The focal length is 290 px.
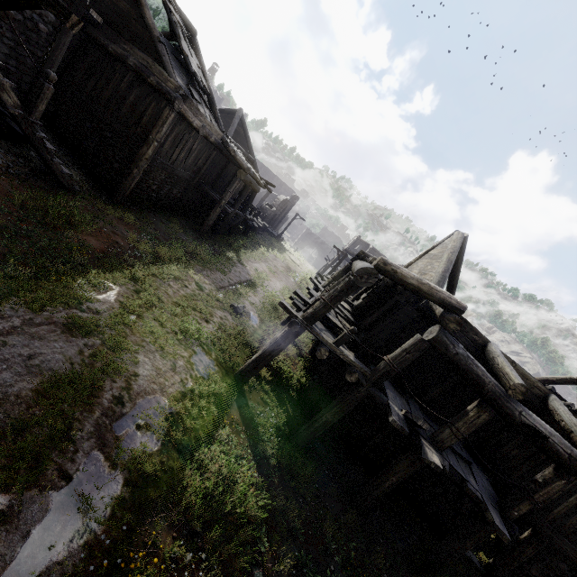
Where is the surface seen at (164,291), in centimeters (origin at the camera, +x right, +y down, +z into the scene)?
(-403, 10, 938)

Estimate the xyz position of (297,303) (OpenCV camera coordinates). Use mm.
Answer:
(315, 495, 9602)

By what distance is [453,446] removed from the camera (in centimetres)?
817

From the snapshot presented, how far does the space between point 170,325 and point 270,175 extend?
5489 cm

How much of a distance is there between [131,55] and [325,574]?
17.8 m

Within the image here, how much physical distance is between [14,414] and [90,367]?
143 cm

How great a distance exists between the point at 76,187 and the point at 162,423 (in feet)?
31.8

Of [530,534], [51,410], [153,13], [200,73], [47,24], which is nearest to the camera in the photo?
[51,410]

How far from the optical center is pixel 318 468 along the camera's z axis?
810cm

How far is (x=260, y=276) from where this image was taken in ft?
62.1

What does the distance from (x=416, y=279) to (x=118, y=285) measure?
8.01m

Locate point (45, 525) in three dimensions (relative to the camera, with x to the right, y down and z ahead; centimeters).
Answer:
(-275, 268, 327)

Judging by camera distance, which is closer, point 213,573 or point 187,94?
point 213,573

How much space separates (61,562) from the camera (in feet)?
10.4

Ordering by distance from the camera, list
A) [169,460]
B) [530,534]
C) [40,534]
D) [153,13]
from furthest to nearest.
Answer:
[153,13], [530,534], [169,460], [40,534]

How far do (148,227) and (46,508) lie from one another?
445 inches

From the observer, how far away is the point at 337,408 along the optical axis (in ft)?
25.1

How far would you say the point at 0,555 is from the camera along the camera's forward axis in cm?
287

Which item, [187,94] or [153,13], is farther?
[153,13]

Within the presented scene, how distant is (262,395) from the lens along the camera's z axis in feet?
29.3

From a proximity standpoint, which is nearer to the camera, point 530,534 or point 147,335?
point 147,335

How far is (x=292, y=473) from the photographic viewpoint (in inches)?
279

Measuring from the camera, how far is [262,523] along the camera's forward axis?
5668 mm
